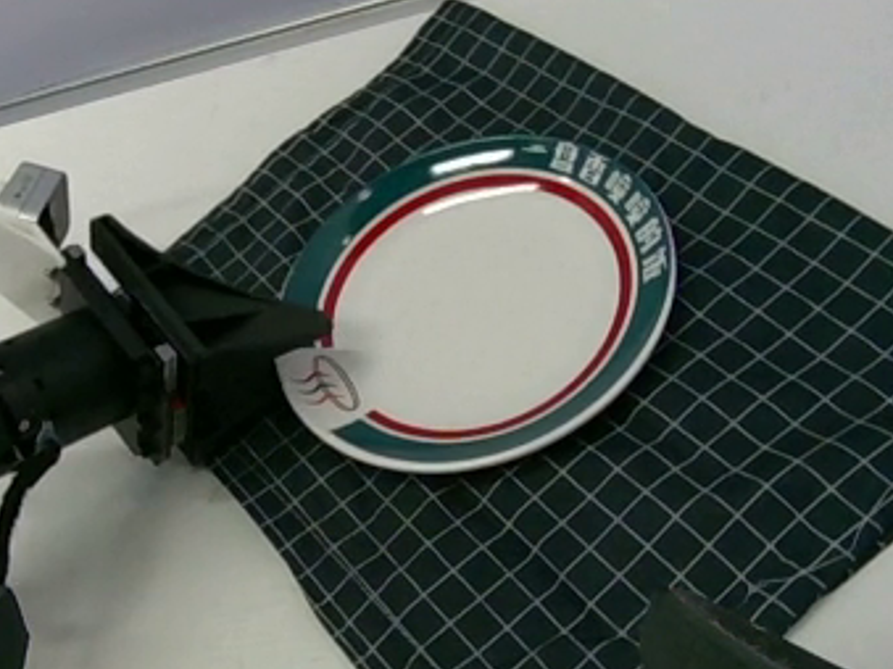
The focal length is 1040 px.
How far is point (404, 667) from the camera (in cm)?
44.1
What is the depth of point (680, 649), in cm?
13.2
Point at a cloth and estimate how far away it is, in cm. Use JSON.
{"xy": [836, 375], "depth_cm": 43.4}
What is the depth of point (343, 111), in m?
0.630
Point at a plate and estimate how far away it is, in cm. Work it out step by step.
Pixel: (488, 280)
Edges: (281, 382), (668, 228)
Size in pixels = √((668 - 281)² + (382 - 228)²) = 417 px
Actual size ≈ 19.7 cm
Distance from the camera = focal length × actual size / size in pixels = 1040 × 19.7 / 417 = 49.1 cm
